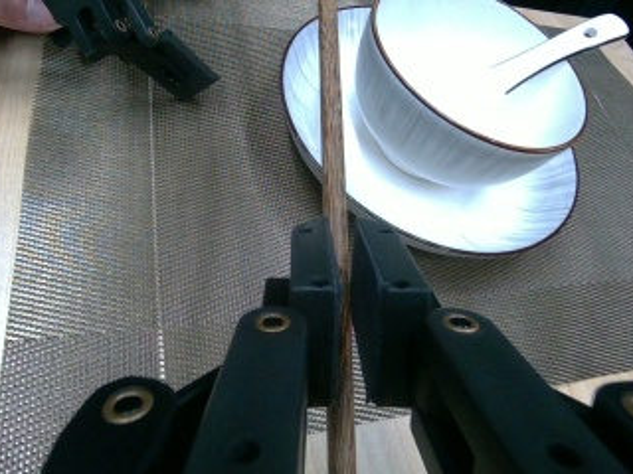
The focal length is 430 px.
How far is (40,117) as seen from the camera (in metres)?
0.205

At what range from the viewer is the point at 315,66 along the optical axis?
0.806ft

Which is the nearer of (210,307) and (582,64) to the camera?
(210,307)

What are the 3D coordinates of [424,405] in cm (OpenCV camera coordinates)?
(1.9, 2.9, 7.6)

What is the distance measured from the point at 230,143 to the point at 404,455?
173mm

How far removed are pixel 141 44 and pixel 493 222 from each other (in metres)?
0.203

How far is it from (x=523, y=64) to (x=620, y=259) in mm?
142

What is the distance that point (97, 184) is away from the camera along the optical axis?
0.648ft

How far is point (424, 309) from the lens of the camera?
78 millimetres

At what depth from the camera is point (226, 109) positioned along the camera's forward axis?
243 mm

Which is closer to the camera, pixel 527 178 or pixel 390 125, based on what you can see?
pixel 390 125

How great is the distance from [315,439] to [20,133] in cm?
19.4

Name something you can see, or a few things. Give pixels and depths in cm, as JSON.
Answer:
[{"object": "bowl", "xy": [461, 89], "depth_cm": 23.3}, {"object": "saucer", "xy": [432, 224], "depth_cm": 23.6}, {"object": "white spoon", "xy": [558, 46], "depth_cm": 22.8}]

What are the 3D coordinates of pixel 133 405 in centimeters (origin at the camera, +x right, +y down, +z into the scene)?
(-2.6, 2.4, 5.9)

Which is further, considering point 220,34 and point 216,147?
point 220,34

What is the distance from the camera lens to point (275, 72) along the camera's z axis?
27.0cm

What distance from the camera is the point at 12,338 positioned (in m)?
0.157

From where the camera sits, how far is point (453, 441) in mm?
67
